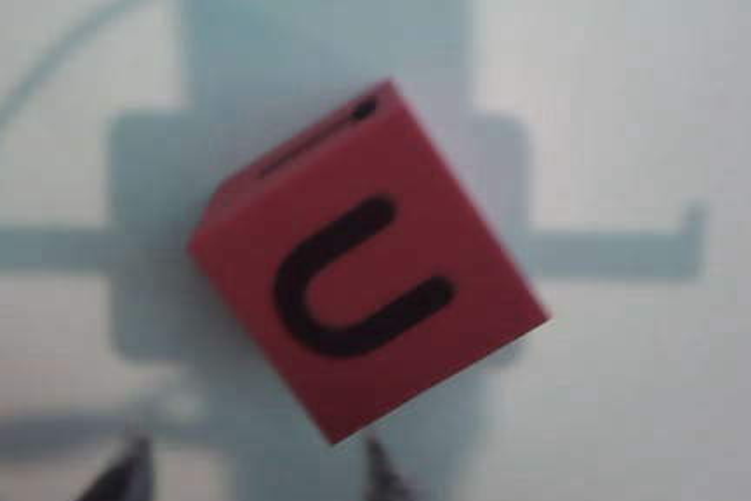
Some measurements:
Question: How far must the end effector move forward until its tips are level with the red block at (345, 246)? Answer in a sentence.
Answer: To be level with the red block at (345, 246), the gripper must still advance 2.2 in.

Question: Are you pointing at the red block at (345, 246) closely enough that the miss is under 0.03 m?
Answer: yes

